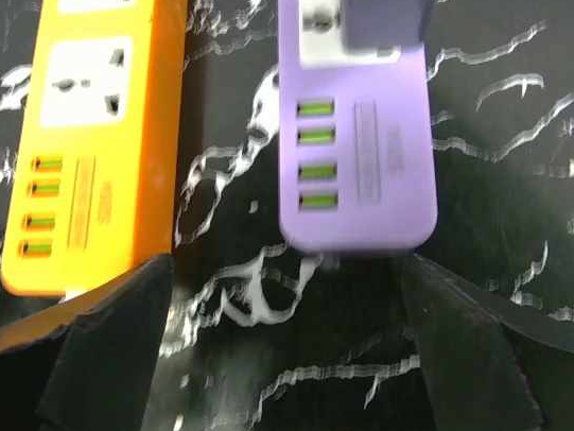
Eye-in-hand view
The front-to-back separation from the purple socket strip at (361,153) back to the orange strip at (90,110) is 2.2 cm.
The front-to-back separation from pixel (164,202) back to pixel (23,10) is 4.6 cm.
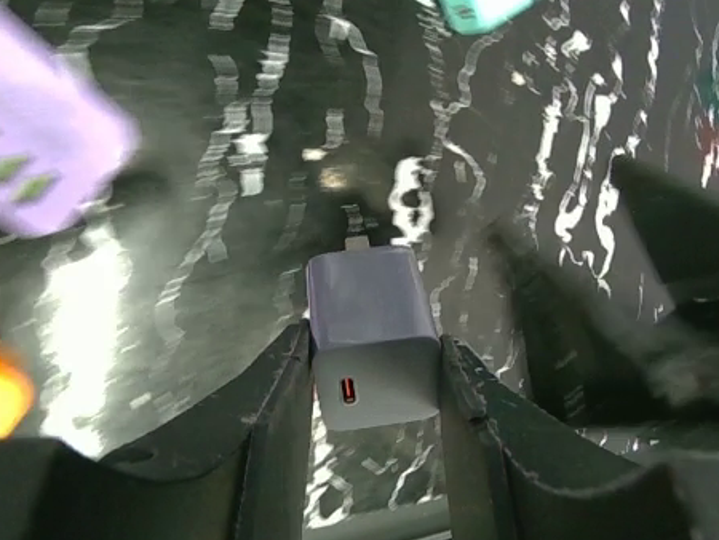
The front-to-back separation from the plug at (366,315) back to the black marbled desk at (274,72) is 13.2 cm.
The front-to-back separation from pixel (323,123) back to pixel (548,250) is 10.5 cm.
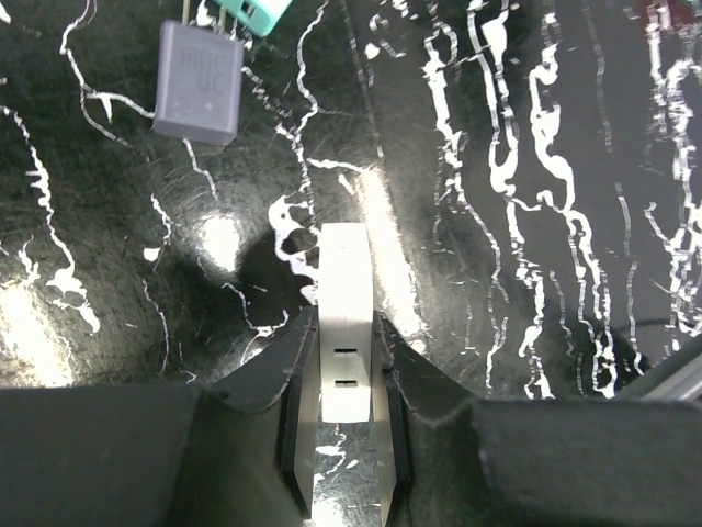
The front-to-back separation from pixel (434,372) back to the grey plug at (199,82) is 5.5 cm.
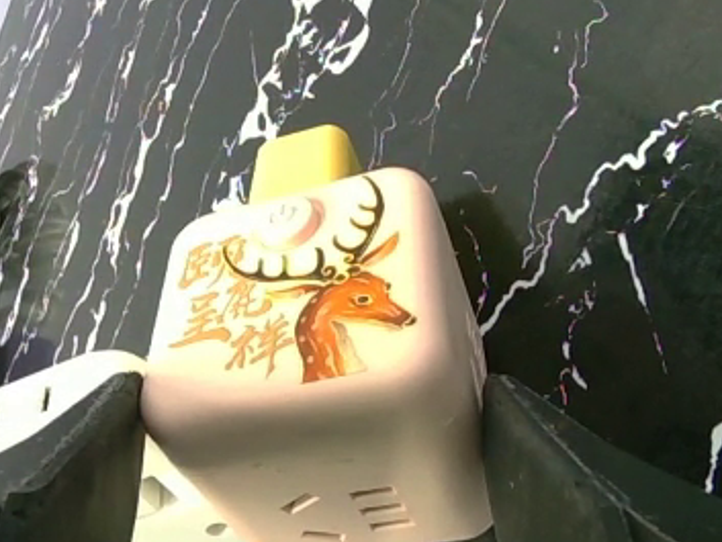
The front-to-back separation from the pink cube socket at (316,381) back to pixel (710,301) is 2.8 cm.
